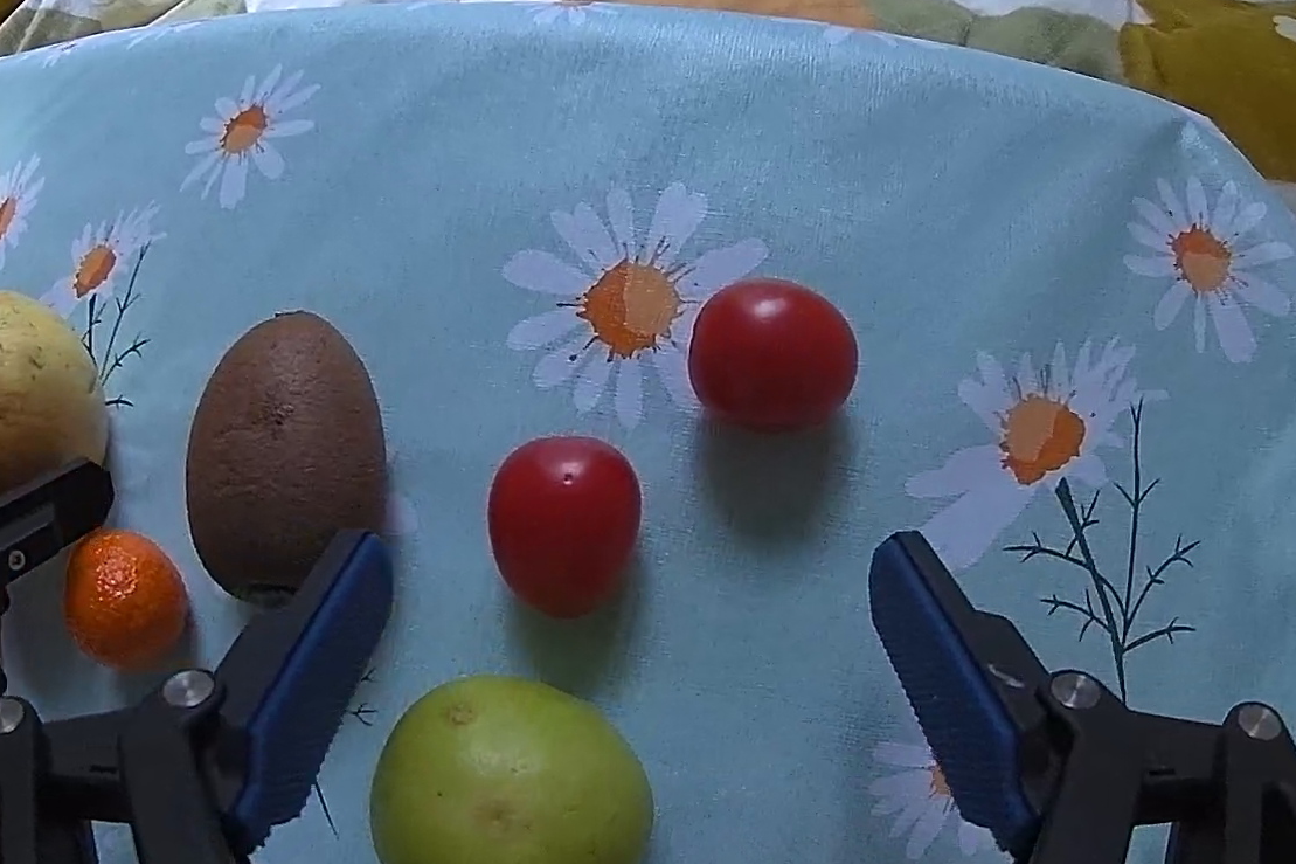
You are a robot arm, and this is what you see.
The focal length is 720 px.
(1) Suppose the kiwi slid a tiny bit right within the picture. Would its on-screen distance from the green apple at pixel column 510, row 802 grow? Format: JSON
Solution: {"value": "no"}
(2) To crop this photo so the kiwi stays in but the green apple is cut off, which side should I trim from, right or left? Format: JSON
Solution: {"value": "right"}
